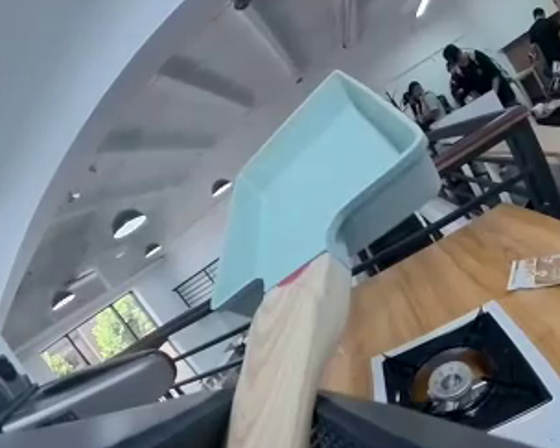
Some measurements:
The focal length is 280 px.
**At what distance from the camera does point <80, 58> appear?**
3.9 feet.

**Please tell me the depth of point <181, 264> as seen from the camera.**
22.0 feet.

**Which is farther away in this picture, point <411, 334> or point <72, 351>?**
Point <72, 351>.

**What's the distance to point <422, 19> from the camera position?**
16.4 feet.

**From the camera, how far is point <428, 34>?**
16.6 feet.

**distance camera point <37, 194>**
4.8 feet.

